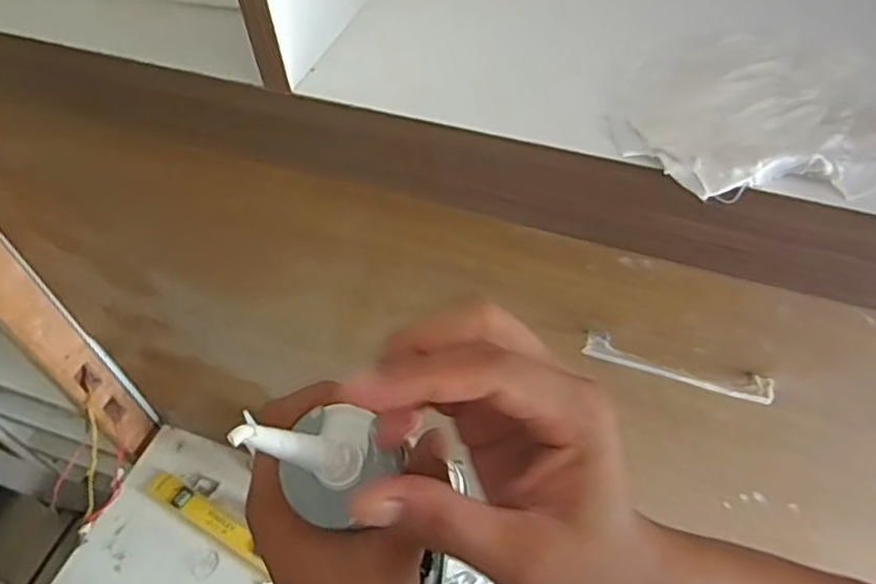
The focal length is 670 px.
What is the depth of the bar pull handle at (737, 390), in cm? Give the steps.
Edges: (584, 342), (775, 393)
Actual size ≈ 20.5 cm
Size in the image = √((775 - 584)² + (393 - 342)²) = 198 px
Distance from the camera = focal length · actual size / size in the image = 670 · 20.5 / 198 = 69.4 cm
